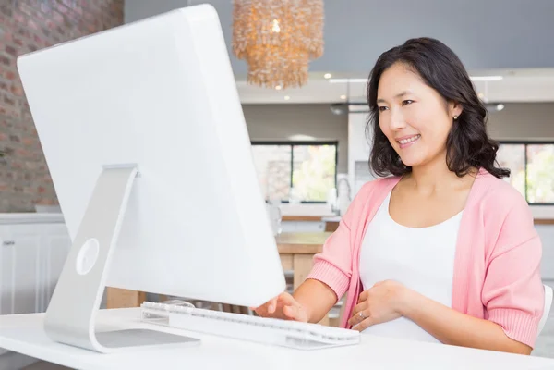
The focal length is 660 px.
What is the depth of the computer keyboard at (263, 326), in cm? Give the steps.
Opposite edges: (142, 312), (358, 343)
True size ≈ 34.6 cm
Size in the image = √((358 − 142)² + (343 − 312)²) = 218 px
Depth = focal length × true size / size in the image = 660 × 34.6 / 218 = 104.8 cm
